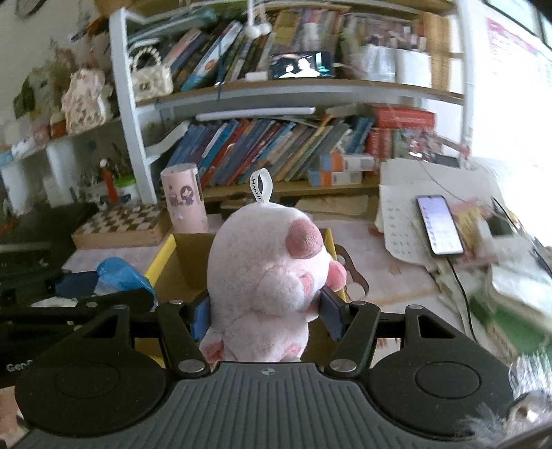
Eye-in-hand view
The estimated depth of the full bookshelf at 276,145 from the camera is 0.68 meters.
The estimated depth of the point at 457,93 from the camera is 0.50 meters.
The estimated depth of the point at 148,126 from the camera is 0.68 meters.
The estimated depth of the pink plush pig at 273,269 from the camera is 0.11 meters.
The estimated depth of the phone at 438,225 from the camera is 0.43 meters.
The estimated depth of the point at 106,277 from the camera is 0.15 meters.
